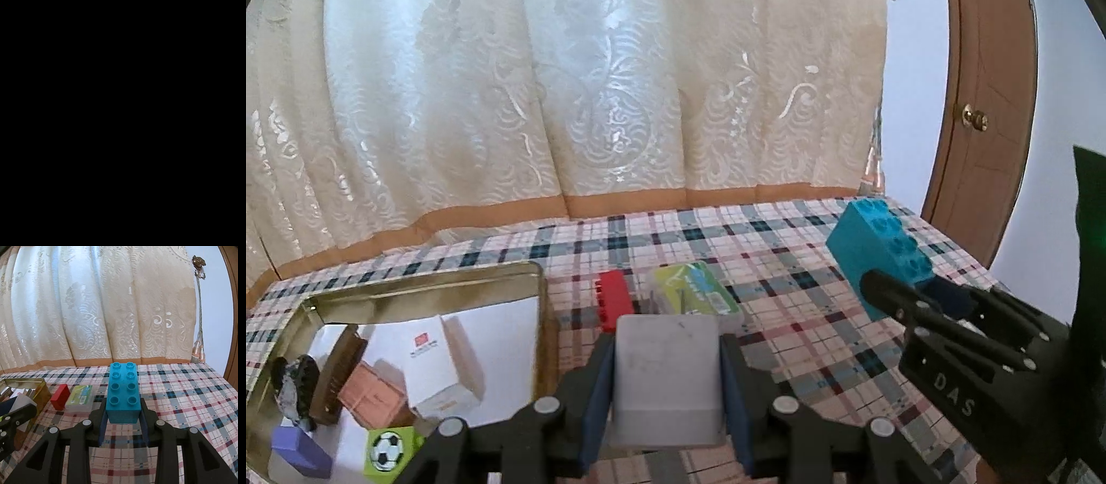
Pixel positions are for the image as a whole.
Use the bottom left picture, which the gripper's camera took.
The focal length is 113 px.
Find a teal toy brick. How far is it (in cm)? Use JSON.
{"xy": [123, 392], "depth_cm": 10.7}
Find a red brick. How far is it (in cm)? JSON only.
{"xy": [60, 396], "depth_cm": 21.9}
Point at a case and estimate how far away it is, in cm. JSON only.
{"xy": [80, 396], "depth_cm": 21.8}
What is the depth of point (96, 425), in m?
0.08
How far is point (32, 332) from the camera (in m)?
0.35
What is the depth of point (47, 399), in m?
0.24
